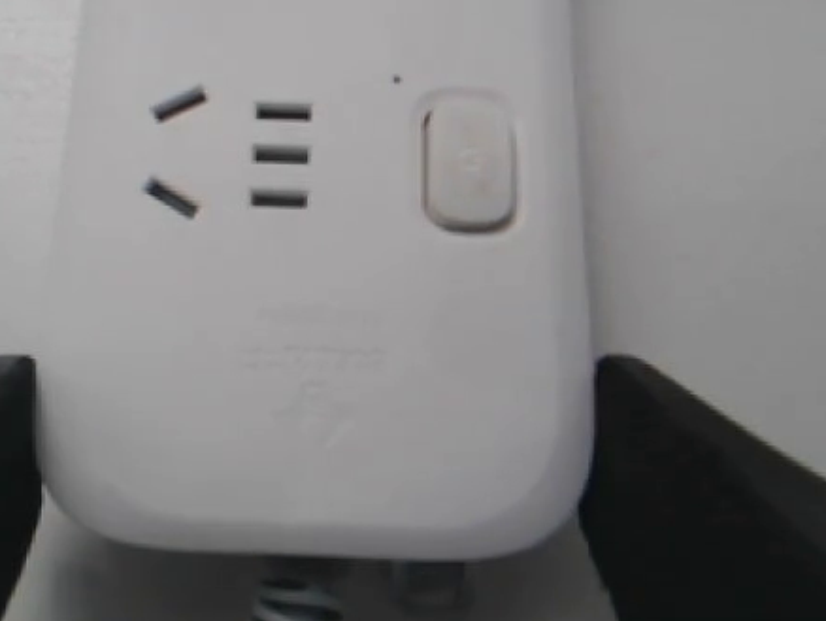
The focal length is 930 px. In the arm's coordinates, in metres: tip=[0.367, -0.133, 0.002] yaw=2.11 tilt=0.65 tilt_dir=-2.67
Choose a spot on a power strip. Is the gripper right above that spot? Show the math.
Power strip: at (313, 274)
Going straight down, the gripper lands at: (322, 460)
Gap right in the picture ~ -0.001 m
Gap up in the picture ~ 0.022 m
Picture right, in the arm's axes = (cos(yaw), sin(yaw)) = (cos(2.11), sin(2.11)) = (-0.513, 0.858)
Picture up, in the arm's axes = (-sin(yaw), cos(yaw)) = (-0.858, -0.513)
Move = gap right * picture right + gap up * picture up = -0.001 * (-0.513, 0.858) + 0.022 * (-0.858, -0.513) = (-0.018, -0.012) m
Target = tip + move = (0.367, -0.133) + (-0.018, -0.012) = (0.349, -0.145) m
Length of the move = sqrt((-0.018)**2 + (-0.012)**2) = 0.022 m
Lined up (within 0.02 m)? 0.022 >= 0.02, so no
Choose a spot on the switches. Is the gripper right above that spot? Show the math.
Switches: at (466, 161)
Going straight down, the gripper lands at: (322, 460)
Gap right in the picture ~ 0.019 m
Gap up in the picture ~ 0.038 m
Picture right, in the arm's axes = (cos(yaw), sin(yaw)) = (cos(2.11), sin(2.11)) = (-0.513, 0.858)
Picture up, in the arm's axes = (-sin(yaw), cos(yaw)) = (-0.858, -0.513)
Move = gap right * picture right + gap up * picture up = 0.019 * (-0.513, 0.858) + 0.038 * (-0.858, -0.513) = (-0.042, -0.003) m
Target = tip + move = (0.367, -0.133) + (-0.042, -0.003) = (0.325, -0.136) m
Length of the move = sqrt((-0.042)**2 + (-0.003)**2) = 0.042 m
Lined up (within 0.02 m)? 0.042 >= 0.02, so no
